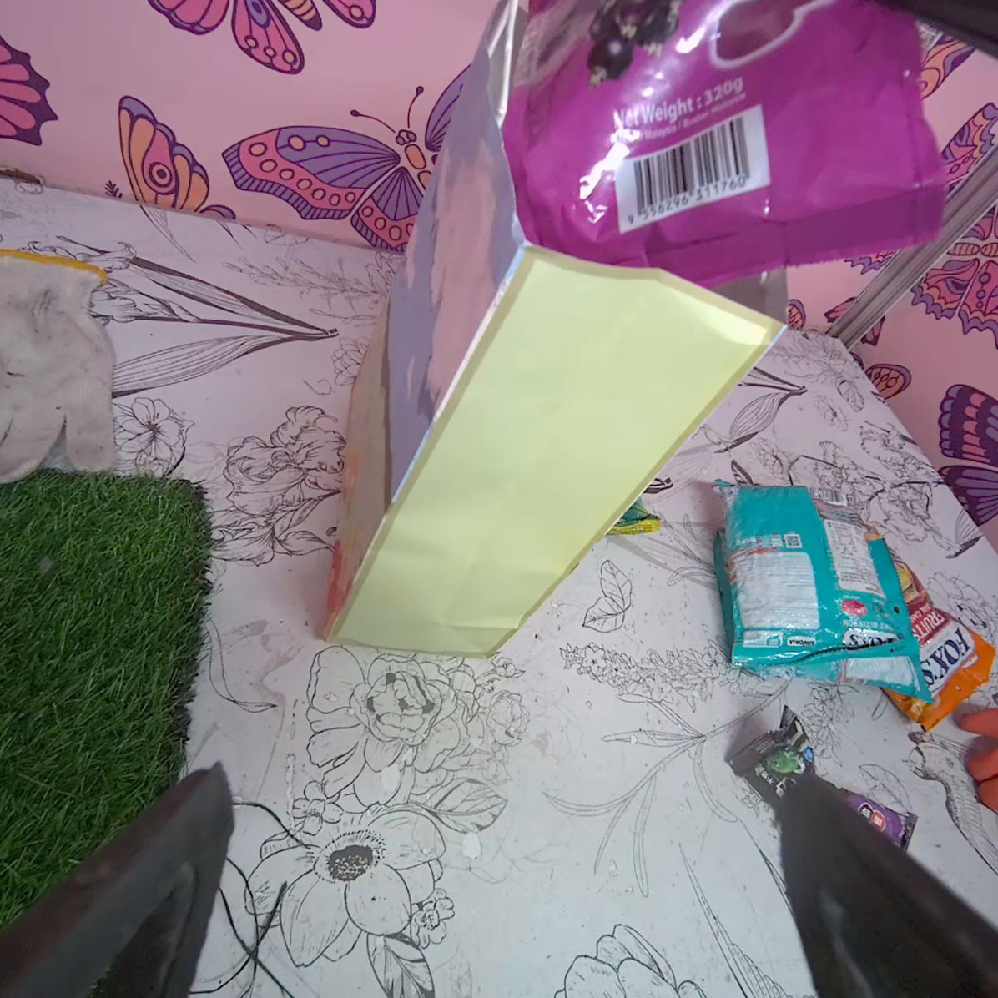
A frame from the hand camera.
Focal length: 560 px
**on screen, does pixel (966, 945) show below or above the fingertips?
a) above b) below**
b

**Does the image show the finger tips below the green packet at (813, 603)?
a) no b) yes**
b

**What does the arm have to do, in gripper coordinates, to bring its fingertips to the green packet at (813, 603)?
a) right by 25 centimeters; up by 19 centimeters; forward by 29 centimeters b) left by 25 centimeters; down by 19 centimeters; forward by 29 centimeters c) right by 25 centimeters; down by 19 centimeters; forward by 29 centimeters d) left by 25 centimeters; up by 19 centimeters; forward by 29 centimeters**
c

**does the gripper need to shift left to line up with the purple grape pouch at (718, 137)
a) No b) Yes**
a

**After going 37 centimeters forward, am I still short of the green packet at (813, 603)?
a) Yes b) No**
b

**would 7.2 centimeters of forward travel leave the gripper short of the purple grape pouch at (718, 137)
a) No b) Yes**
b

